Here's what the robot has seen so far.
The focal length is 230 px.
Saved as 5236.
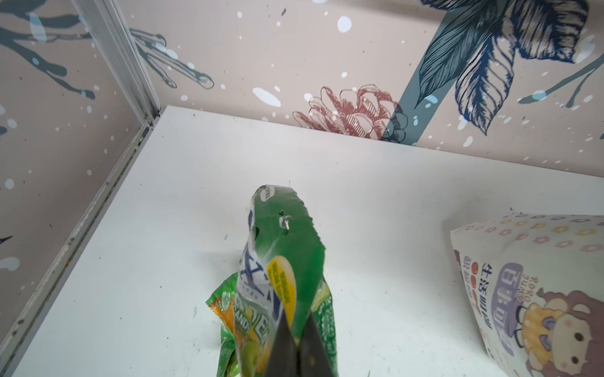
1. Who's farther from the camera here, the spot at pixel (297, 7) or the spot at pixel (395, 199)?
the spot at pixel (395, 199)
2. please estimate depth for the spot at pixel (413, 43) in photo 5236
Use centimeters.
around 39.6 cm
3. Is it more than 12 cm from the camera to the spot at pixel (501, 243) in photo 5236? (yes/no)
yes
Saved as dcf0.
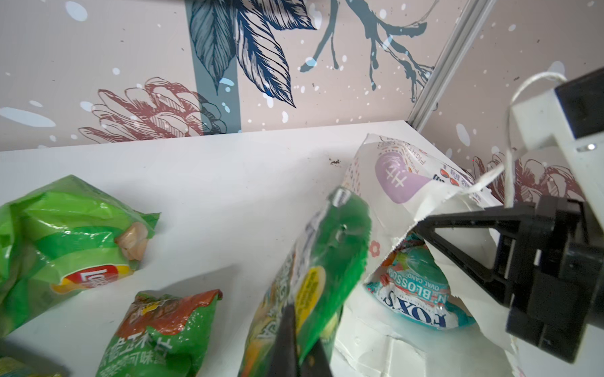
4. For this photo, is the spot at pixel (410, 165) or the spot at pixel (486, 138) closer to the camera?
the spot at pixel (410, 165)
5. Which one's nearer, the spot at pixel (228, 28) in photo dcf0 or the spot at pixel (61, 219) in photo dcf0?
the spot at pixel (61, 219) in photo dcf0
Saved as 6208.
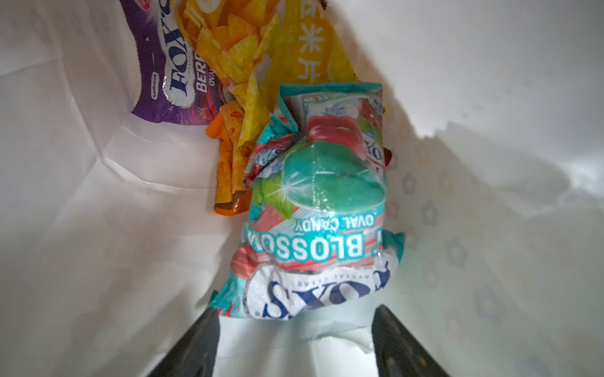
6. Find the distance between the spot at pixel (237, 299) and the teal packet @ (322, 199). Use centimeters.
around 6.1 cm
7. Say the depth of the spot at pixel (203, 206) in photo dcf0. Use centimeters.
around 37.7 cm
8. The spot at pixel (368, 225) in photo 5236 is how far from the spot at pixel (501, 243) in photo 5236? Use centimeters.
around 18.4 cm
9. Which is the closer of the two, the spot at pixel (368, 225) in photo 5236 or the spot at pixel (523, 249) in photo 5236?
the spot at pixel (523, 249) in photo 5236
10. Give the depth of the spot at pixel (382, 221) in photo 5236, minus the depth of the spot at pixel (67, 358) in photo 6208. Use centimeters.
32.1 cm
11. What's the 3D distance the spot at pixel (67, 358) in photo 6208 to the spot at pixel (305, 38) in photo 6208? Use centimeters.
around 21.5 cm
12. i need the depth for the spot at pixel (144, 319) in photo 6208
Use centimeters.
around 12.8 cm
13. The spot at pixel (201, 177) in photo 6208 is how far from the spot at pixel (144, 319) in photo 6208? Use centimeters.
around 10.5 cm
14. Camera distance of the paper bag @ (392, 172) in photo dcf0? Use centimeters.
around 20.4 cm
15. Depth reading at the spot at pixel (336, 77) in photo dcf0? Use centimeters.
around 57.1 cm
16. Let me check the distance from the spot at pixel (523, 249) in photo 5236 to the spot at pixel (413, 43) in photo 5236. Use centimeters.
around 33.2 cm
